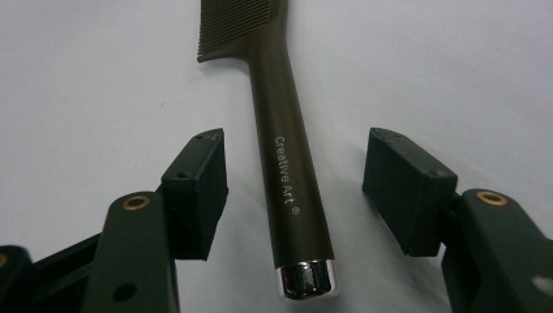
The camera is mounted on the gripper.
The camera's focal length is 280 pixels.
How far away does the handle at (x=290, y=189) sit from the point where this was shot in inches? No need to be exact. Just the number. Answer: 4
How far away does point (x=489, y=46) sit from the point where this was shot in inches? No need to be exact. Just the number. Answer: 5
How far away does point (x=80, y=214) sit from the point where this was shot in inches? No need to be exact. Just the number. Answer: 5
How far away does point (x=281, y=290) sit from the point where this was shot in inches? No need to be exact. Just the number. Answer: 3
